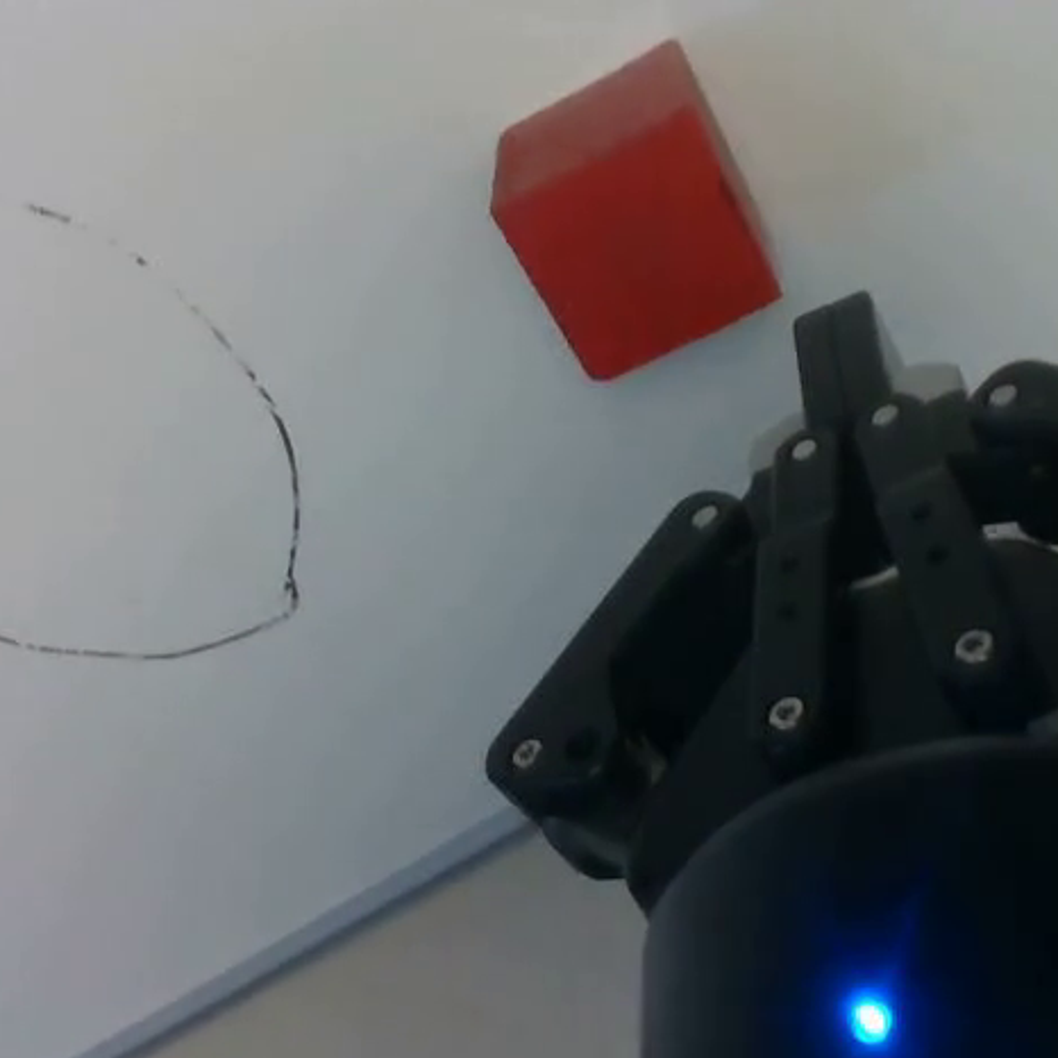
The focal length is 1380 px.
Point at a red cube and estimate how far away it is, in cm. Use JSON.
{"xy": [620, 198], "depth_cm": 29.1}
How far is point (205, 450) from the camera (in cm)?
38.5
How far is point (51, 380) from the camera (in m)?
0.37
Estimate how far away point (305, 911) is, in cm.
50.7
